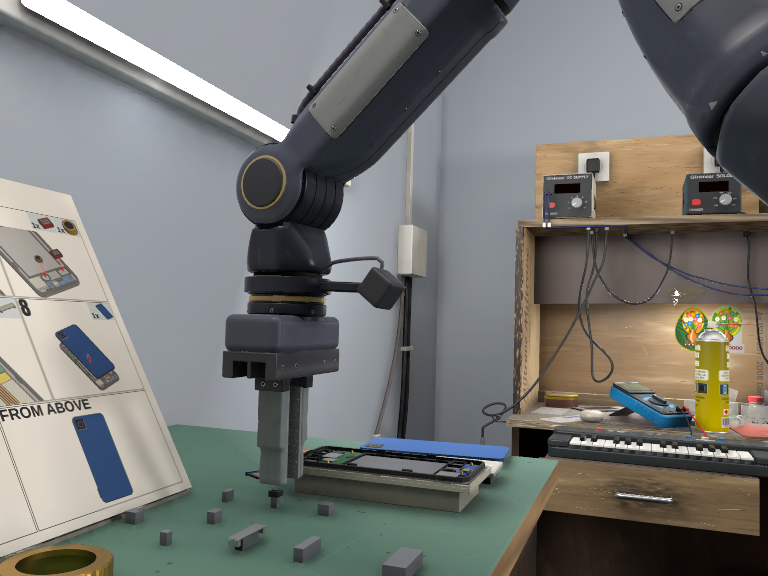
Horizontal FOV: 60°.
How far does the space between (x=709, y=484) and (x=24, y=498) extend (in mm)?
1101

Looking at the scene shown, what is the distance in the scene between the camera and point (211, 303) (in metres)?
1.07

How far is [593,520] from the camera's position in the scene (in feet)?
6.09

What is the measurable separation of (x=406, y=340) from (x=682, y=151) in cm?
92.0

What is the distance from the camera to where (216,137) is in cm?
107.6

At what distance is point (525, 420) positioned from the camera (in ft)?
5.01

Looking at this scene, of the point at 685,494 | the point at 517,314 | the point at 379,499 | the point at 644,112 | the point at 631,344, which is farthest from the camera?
the point at 644,112

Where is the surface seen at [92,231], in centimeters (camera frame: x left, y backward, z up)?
(36.2, -83.3, 7.0)

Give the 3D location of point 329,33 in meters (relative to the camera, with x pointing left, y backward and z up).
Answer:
(0.119, -1.467, 0.556)

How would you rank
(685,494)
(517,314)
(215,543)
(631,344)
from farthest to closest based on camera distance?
(631,344)
(517,314)
(685,494)
(215,543)

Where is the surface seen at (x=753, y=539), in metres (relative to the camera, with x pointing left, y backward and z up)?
(-0.946, -1.720, -0.644)

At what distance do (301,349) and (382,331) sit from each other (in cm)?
126.4

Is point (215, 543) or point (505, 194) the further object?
point (505, 194)

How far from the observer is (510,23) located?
88.28 inches

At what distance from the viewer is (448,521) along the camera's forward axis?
51.7 centimetres

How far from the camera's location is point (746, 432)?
4.631 feet

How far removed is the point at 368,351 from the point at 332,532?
1.21 m

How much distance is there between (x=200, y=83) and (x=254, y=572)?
731 mm

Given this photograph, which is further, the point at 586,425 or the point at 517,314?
the point at 517,314

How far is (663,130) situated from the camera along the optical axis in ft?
6.74

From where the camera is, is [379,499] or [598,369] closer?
[379,499]

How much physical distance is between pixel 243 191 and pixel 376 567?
291mm

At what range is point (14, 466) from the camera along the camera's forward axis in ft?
1.44
